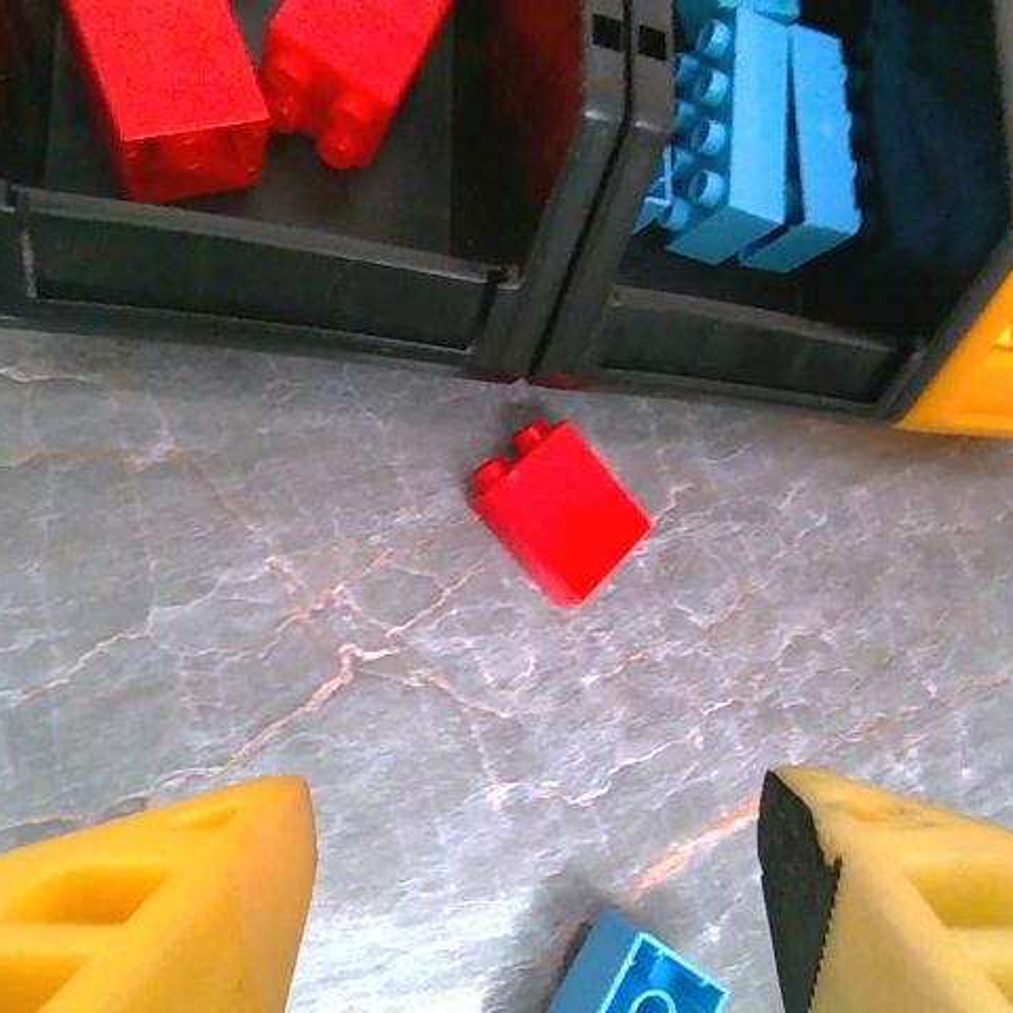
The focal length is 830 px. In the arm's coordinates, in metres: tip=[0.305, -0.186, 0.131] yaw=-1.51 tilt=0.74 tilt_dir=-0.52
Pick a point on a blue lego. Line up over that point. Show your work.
Blue lego: pixel (634, 976)
Where the gripper would land: (318, 723)
Gap right in the image: about 0.076 m
Gap up in the image: about -0.066 m
Image right, in the arm's axes = (cos(yaw), sin(yaw)) = (cos(-1.51), sin(-1.51)) = (0.061, -0.998)
Image up, in the arm's axes = (-sin(yaw), cos(yaw)) = (0.998, 0.061)
Move = gap right * image right + gap up * image up = 0.076 * (0.061, -0.998) + (-0.066) * (0.998, 0.061) = (-0.061, -0.080) m
Goal = tip + move = (0.305, -0.186) + (-0.061, -0.080) = (0.244, -0.266) m
Length of the move = sqrt((-0.061)^2 + (-0.080)^2) = 0.101 m
Lined up before moving (within 0.02 m)? 0.101 >= 0.02, so no
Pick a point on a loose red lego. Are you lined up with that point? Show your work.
Loose red lego: pixel (562, 509)
Where the gripper would land: (318, 723)
Gap right in the image: about 0.057 m
Gap up in the image: about 0.053 m
Image right, in the arm's axes = (cos(yaw), sin(yaw)) = (cos(-1.51), sin(-1.51)) = (0.061, -0.998)
Image up, in the arm's axes = (-sin(yaw), cos(yaw)) = (0.998, 0.061)
Move = gap right * image right + gap up * image up = 0.057 * (0.061, -0.998) + 0.053 * (0.998, 0.061) = (0.056, -0.054) m
Goal = tip + move = (0.305, -0.186) + (0.056, -0.054) = (0.361, -0.240) m
Length of the move = sqrt(0.056^2 + (-0.054)^2) = 0.078 m
Lined up (within 0.02 m)? 0.078 >= 0.02, so no
